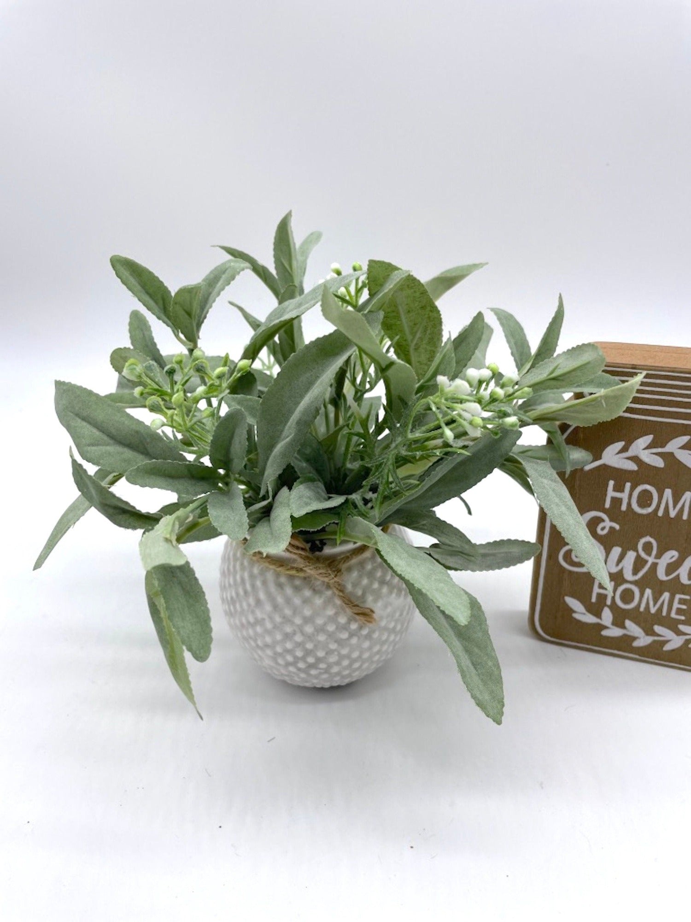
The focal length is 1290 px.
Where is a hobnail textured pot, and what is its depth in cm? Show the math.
Position in the image: (313, 617)
Edge pixels: (223, 605), (407, 628)
Apparent size = sqrt((407 - 223)**2 + (628 - 605)**2) = 185 px
Physical size ~ 9.5 cm
Distance from the camera = focal length * physical size / apparent size = 1290 * 9.5 / 185 = 66.2 cm
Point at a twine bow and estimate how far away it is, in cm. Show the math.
Position in the image: (321, 572)
Edge pixels: (252, 554), (375, 617)
Apparent size = sqrt((375 - 252)**2 + (617 - 554)**2) = 138 px
Physical size ~ 6.9 cm
Distance from the camera = focal length * physical size / apparent size = 1290 * 6.9 / 138 = 64.5 cm
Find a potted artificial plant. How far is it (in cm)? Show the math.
Position in the image: (326, 463)
Edge pixels: (73, 463), (588, 458)
Apparent size = sqrt((588 - 73)**2 + (463 - 458)**2) = 515 px
Physical size ~ 25.1 cm
Distance from the camera = focal length * physical size / apparent size = 1290 * 25.1 / 515 = 62.9 cm
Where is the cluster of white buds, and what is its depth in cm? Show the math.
Position in the image: (478, 401)
Edge pixels: (439, 417), (529, 387)
Apparent size = sqrt((529 - 439)**2 + (417 - 387)**2) = 95 px
Physical size ~ 4.3 cm
Distance from the camera = focal length * physical size / apparent size = 1290 * 4.3 / 95 = 58.4 cm
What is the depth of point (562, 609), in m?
0.749
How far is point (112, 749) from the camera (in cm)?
67.4
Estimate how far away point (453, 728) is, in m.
0.691
